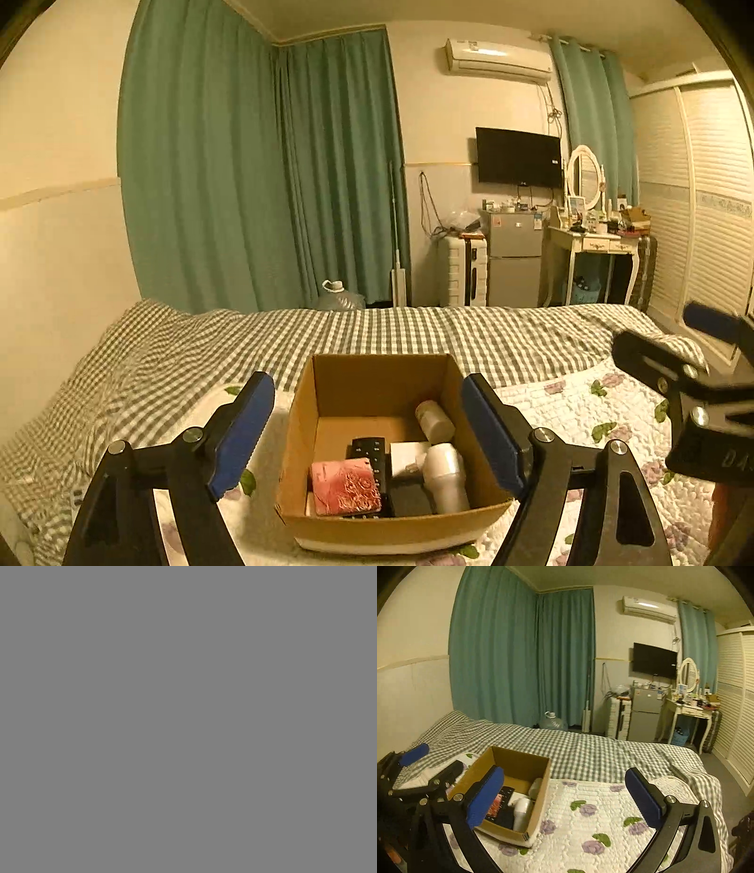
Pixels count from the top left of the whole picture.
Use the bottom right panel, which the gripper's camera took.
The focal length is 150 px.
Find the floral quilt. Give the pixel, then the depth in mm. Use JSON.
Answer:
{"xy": [589, 825], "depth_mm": 287}

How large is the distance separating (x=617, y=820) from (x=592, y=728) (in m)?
2.091

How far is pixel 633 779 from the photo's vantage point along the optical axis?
90 millimetres

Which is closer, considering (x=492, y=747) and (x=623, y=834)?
(x=623, y=834)

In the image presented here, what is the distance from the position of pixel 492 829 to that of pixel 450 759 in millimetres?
325

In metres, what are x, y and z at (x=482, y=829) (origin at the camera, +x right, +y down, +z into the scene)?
(-0.170, 0.215, 0.203)

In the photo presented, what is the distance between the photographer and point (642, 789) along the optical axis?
2.98 inches

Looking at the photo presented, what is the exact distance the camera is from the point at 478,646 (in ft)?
3.438

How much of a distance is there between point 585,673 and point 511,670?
1111mm

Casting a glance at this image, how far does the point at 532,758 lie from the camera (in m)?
0.378

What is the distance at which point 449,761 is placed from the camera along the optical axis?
1.202ft

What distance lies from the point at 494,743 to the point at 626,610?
7.559ft

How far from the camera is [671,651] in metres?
1.510

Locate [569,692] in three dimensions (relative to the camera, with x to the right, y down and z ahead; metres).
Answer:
(0.070, -0.503, 2.259)

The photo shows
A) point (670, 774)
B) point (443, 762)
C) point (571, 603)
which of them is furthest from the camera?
point (571, 603)

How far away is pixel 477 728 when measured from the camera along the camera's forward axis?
2.226 feet

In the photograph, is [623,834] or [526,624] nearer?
[623,834]

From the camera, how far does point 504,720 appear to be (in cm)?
159.2
